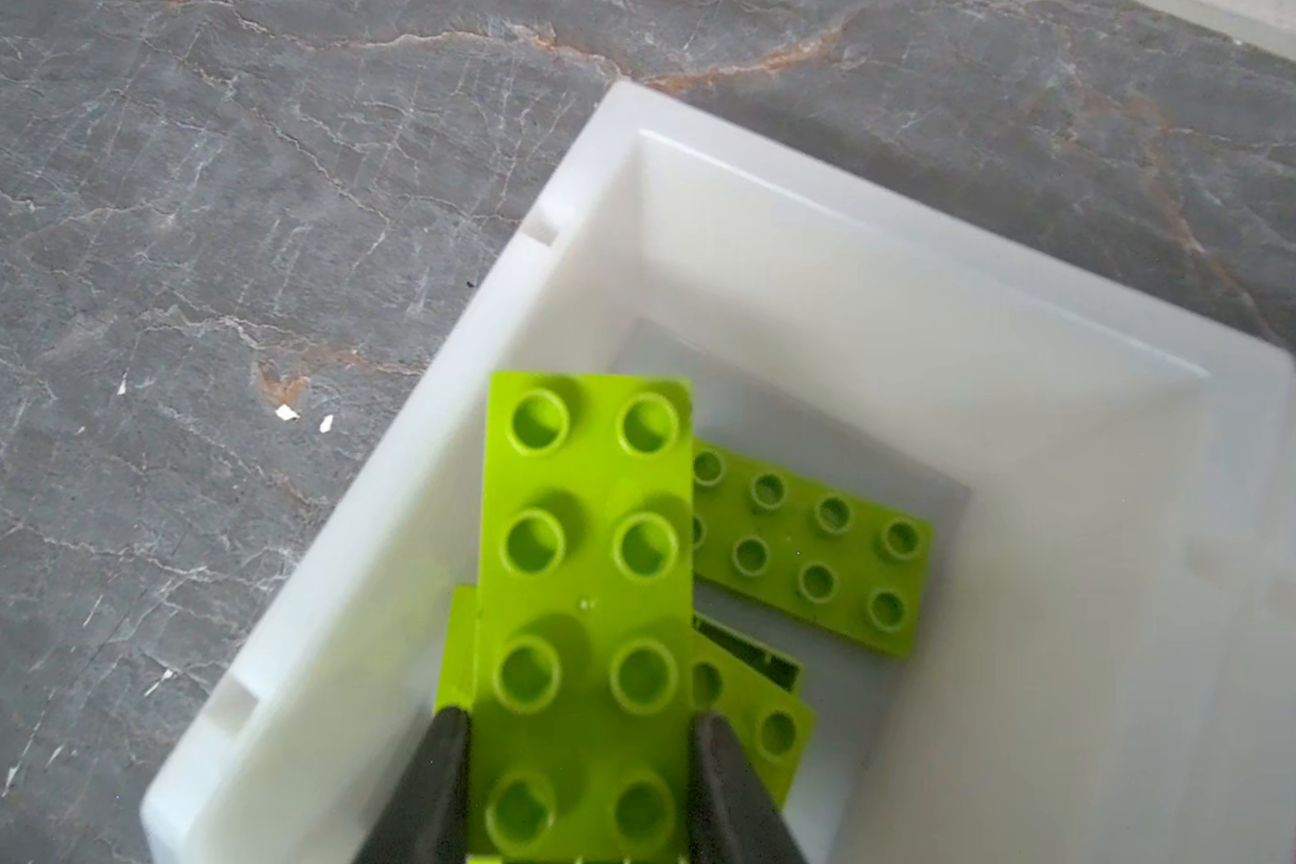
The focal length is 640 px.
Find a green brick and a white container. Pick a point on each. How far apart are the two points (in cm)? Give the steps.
Green brick: at (576, 780), depth ≈ 8.4 cm
White container: at (1149, 446), depth ≈ 10.5 cm
Difference across the image ≈ 10.2 cm
Depth difference = 10.5 − 8.4 = 2.1 cm
Straight-line distance = √(difference across the image² + depth difference²) = √(10.2² + 2.1²) = 10.4 cm
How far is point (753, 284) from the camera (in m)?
0.146
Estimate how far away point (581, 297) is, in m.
0.136
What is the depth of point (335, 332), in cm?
20.7
